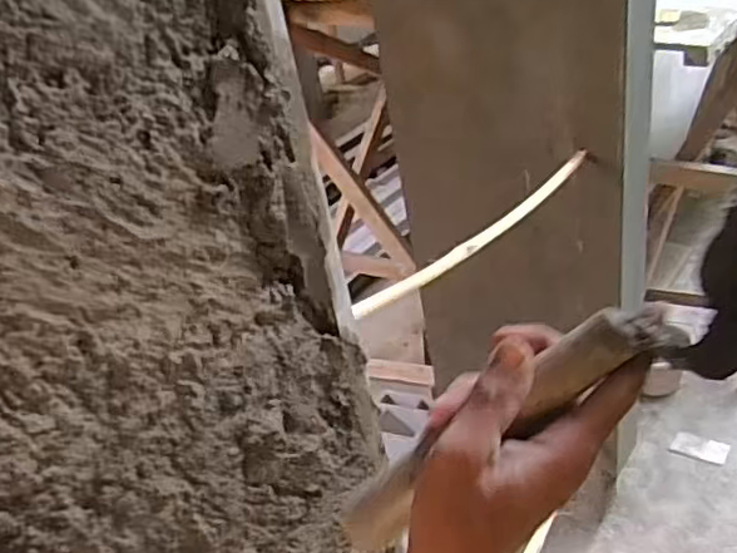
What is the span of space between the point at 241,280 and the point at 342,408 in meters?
0.187

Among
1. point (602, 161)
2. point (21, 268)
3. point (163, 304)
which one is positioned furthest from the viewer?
point (602, 161)

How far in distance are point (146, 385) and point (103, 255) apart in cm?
9.7

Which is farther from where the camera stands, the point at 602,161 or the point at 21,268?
the point at 602,161

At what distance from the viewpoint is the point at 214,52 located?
1.892 feet

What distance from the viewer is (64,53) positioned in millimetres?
486

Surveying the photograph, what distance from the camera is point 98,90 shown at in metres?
0.506

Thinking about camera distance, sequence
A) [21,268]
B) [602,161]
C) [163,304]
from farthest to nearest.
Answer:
[602,161] > [163,304] > [21,268]

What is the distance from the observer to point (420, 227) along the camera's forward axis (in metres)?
1.586

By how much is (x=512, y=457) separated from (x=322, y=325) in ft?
1.299

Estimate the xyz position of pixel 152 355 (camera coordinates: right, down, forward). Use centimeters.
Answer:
(-14.8, 6.0, 55.1)

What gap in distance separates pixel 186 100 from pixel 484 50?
93.7cm

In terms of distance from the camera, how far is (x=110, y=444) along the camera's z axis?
1.754 ft

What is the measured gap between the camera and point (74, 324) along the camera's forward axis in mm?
503

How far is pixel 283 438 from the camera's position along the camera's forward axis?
2.146ft

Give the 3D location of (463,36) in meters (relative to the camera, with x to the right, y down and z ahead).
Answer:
(0.183, -0.417, 1.398)

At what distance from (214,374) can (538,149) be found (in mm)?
964

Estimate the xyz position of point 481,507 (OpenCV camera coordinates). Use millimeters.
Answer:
(50, 101, 307)

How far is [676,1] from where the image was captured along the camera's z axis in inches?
69.43

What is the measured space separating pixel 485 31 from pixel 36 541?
1.143 metres

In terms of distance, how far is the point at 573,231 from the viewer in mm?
1450

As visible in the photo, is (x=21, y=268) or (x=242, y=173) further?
(x=242, y=173)
